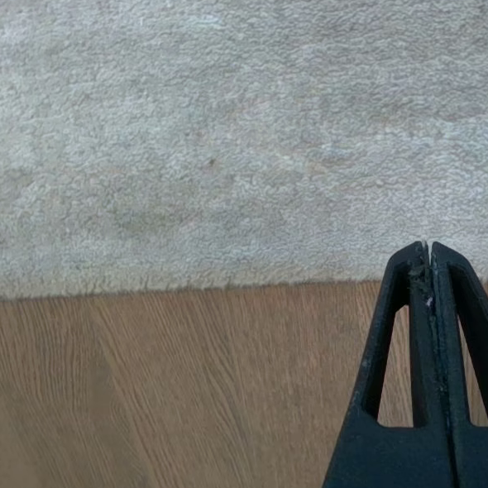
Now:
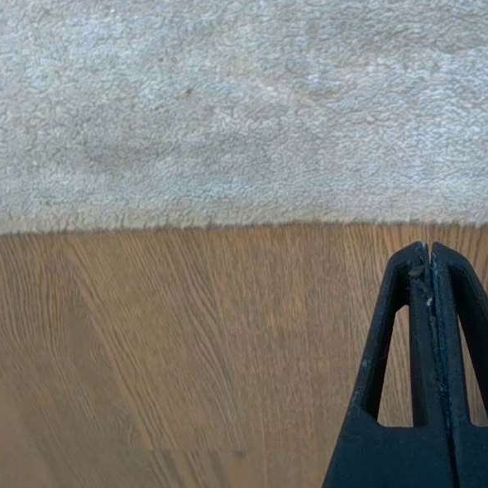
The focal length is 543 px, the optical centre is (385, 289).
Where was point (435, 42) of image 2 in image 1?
[438, 112]
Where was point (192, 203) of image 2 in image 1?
[212, 265]
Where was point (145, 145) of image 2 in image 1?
[170, 211]
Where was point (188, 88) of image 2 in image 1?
[211, 159]
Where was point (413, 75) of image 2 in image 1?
[418, 142]
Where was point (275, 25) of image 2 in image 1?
[291, 101]
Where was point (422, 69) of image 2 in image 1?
[426, 136]
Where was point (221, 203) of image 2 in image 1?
[239, 264]
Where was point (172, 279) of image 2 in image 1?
[191, 338]
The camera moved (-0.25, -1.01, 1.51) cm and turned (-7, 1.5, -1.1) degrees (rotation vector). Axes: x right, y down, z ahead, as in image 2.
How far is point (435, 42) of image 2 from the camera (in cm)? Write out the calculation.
Match in image 1: (438, 112)
Lens distortion: small
With the camera's turn undone = (438, 112) rotated by (7, -1.5, 1.1) degrees = (430, 37)
Shift in x = 430 − 435 = -5 px, too small to triangulate
Estimated depth ≈ 38.0 cm
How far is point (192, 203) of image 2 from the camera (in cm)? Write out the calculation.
Match in image 1: (212, 265)
Lens distortion: small
With the camera's turn undone = (212, 265) rotated by (7, -1.5, 1.1) degrees = (195, 194)
Shift in y = 194 − 203 = -9 px, too small to triangulate
Estimated depth ≈ 44.8 cm
